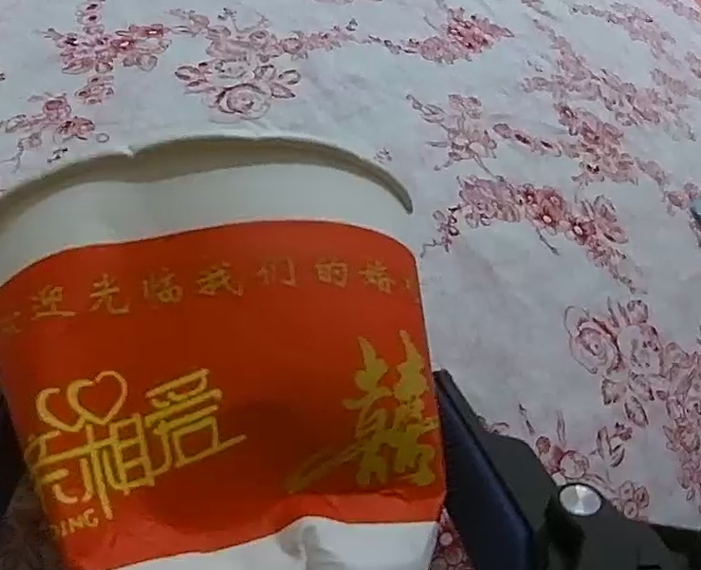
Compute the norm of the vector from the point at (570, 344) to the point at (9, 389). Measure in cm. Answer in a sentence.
In the real scene, the point at (570, 344) and the point at (9, 389) are separated by 13.2 centimetres, point to point.
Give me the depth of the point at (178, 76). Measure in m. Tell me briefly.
The depth of the point at (178, 76) is 0.177 metres.
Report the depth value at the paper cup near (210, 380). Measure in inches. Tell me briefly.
The depth of the paper cup near (210, 380) is 3.3 inches.
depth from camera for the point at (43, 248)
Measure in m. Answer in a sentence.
Looking through the camera, the point at (43, 248) is about 0.085 metres away.
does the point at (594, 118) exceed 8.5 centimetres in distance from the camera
Yes.
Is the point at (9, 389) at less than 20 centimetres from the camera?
Yes.
